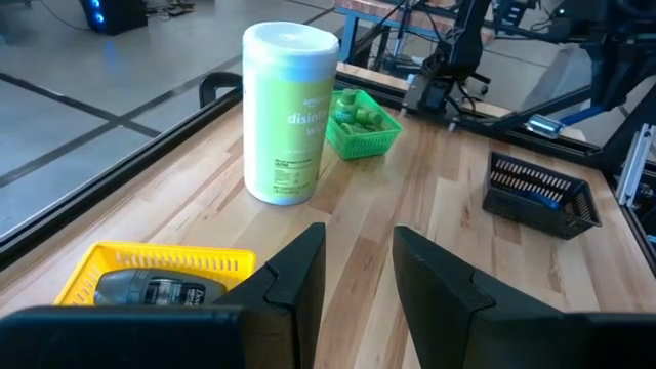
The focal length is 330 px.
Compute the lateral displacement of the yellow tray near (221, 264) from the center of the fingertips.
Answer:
Looks like 119 mm left.
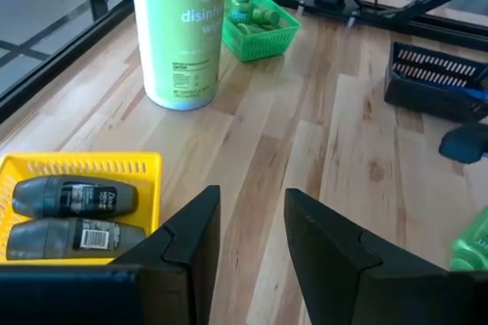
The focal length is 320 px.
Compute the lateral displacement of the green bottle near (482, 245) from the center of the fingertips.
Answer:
Looks like 247 mm right.
